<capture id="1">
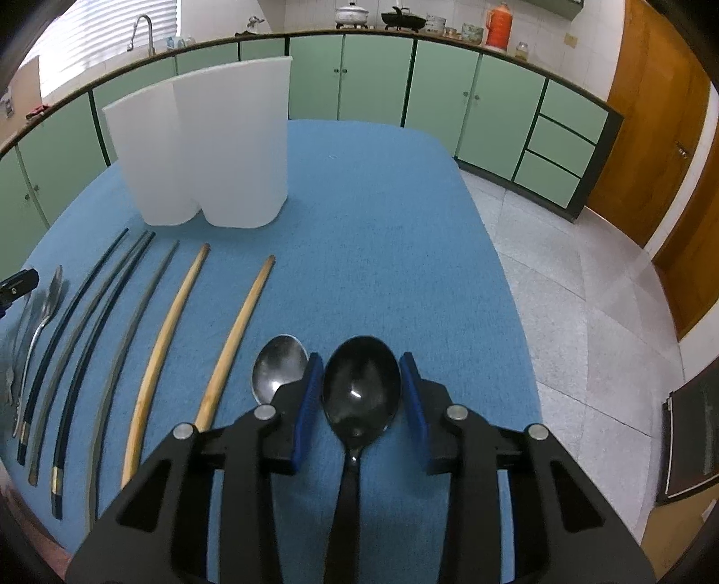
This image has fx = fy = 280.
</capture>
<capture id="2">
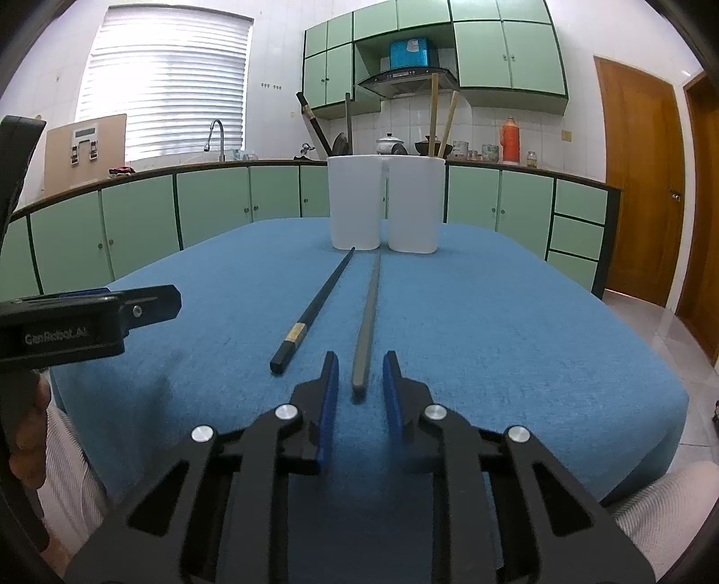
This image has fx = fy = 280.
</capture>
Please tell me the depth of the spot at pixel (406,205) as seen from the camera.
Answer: Roughly 33 centimeters.
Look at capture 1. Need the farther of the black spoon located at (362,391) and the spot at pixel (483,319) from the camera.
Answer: Looks like the spot at pixel (483,319).
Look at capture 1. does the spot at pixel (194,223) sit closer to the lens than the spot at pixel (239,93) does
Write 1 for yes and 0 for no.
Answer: 0
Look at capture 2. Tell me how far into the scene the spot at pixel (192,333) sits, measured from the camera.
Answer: It's about 16 centimeters away.
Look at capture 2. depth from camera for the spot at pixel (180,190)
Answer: Looks like 117 centimeters.
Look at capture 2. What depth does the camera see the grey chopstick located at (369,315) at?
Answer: 18 centimeters, roughly.
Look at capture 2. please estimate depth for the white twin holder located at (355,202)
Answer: About 34 centimeters.
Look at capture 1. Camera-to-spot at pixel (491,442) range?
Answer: It's about 6 centimeters away.
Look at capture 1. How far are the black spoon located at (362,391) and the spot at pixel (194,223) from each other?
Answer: Somewhere around 19 centimeters.
